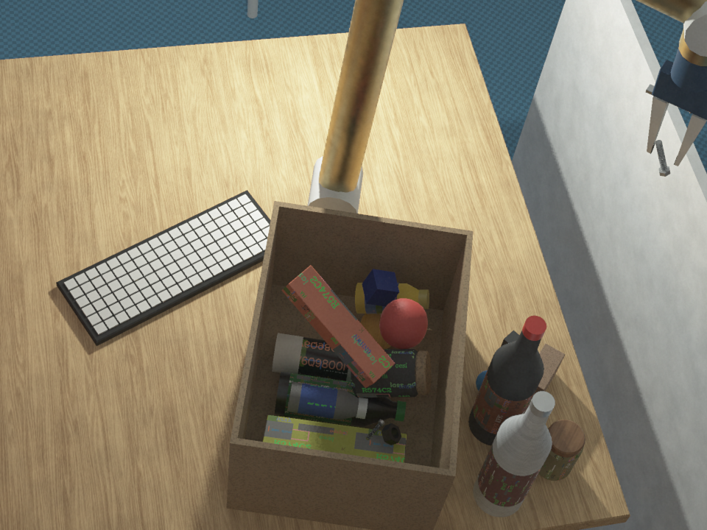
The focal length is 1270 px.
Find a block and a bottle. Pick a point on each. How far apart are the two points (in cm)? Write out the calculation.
Block: at (380, 288), depth ≈ 189.6 cm
Bottle: at (515, 458), depth ≈ 173.5 cm
Gap in the image plane ≈ 29.2 cm
Depth gap = 189.6 - 173.5 = 16.1 cm
Distance = sqrt(gap in the image plane^2 + depth gap^2) = sqrt(29.2^2 + 16.1^2) = 33.3 cm
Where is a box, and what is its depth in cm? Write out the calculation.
Position in the image: (338, 327)
Opposite edges: (296, 277), (380, 376)
Apparent span = sqrt((380 - 296)^2 + (376 - 277)^2) = 130 px
Real span ≈ 18.3 cm
Depth = focal length * real span / apparent span = 1270 * 18.3 / 130 = 178.8 cm
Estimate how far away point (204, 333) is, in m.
2.010
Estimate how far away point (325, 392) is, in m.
1.857
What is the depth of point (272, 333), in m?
2.019
